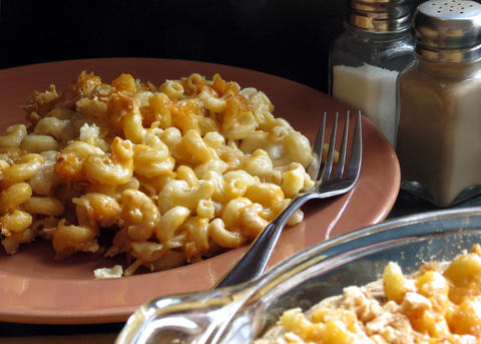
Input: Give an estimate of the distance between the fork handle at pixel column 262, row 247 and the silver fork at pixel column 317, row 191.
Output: 78 millimetres
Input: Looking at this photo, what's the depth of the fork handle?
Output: 681 millimetres
